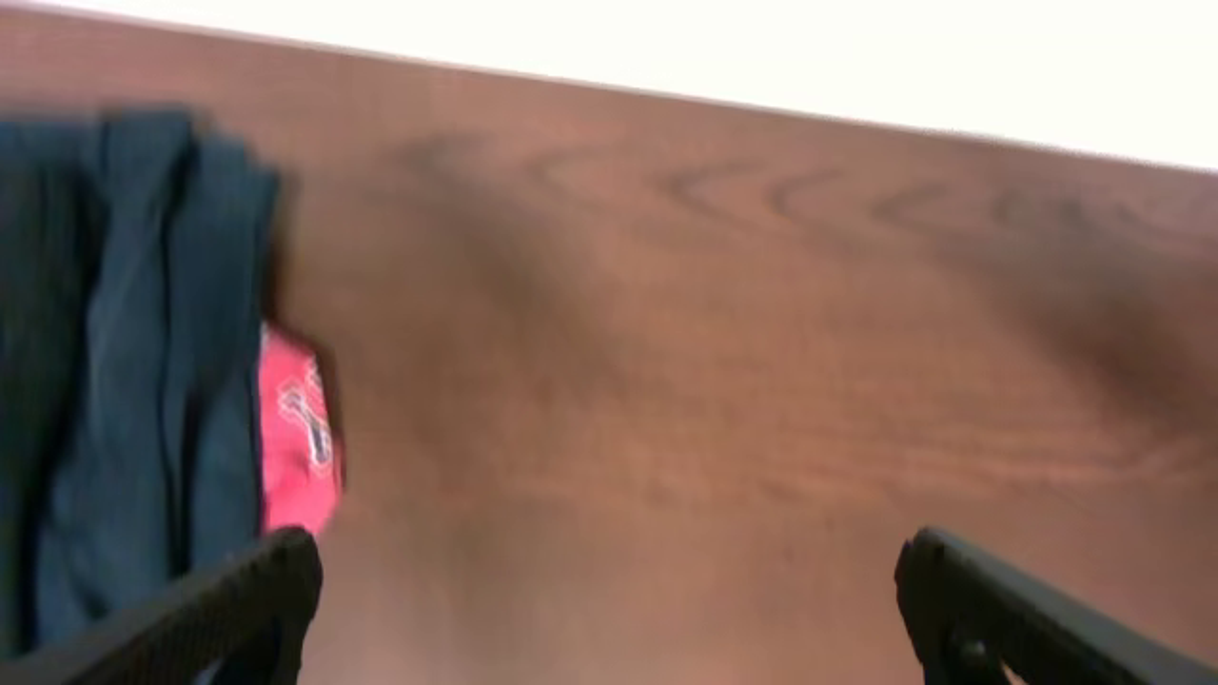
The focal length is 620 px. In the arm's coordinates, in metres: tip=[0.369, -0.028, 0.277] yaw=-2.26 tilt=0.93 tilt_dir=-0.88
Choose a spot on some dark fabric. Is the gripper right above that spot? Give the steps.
Dark fabric: at (149, 512)
Spot straight below the gripper: (482, 615)
Error right in the image ≈ -0.147 m
Error up in the image ≈ 0.033 m
Image right, in the arm's axes = (cos(yaw), sin(yaw)) = (cos(-2.26), sin(-2.26)) = (-0.636, -0.772)
Image up, in the arm's axes = (-sin(yaw), cos(yaw)) = (0.772, -0.636)
Move = error right · image right + error up · image up = -0.147 · (-0.636, -0.772) + 0.033 · (0.772, -0.636) = (0.119, 0.092) m
Target = tip + move = (0.369, -0.028) + (0.119, 0.092) = (0.488, 0.064) m
Distance to move = √(0.119² + 0.092²) = 0.150 m
Lined up (within 0.02 m)? 0.150 ≥ 0.02, so no
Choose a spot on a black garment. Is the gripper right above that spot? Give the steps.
Black garment: at (48, 221)
Spot straight below the gripper: (482, 615)
Error right in the image ≈ -0.232 m
Error up in the image ≈ 0.168 m
Image right, in the arm's axes = (cos(yaw), sin(yaw)) = (cos(-2.26), sin(-2.26)) = (-0.636, -0.772)
Image up, in the arm's axes = (-sin(yaw), cos(yaw)) = (0.772, -0.636)
Move = error right · image right + error up · image up = -0.232 · (-0.636, -0.772) + 0.168 · (0.772, -0.636) = (0.277, 0.072) m
Target = tip + move = (0.369, -0.028) + (0.277, 0.072) = (0.646, 0.044) m
Distance to move = √(0.277² + 0.072²) = 0.286 m
Lined up (within 0.02 m)? 0.286 ≥ 0.02, so no
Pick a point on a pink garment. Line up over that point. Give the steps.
Pink garment: at (301, 455)
Spot straight below the gripper: (482, 615)
Error right in the image ≈ -0.104 m
Error up in the image ≈ 0.074 m
Image right, in the arm's axes = (cos(yaw), sin(yaw)) = (cos(-2.26), sin(-2.26)) = (-0.636, -0.772)
Image up, in the arm's axes = (-sin(yaw), cos(yaw)) = (0.772, -0.636)
Move = error right · image right + error up · image up = -0.104 · (-0.636, -0.772) + 0.074 · (0.772, -0.636) = (0.123, 0.033) m
Target = tip + move = (0.369, -0.028) + (0.123, 0.033) = (0.492, 0.005) m
Distance to move = √(0.123² + 0.033²) = 0.127 m
Lined up before the move (within 0.02 m)? 0.127 ≥ 0.02, so no
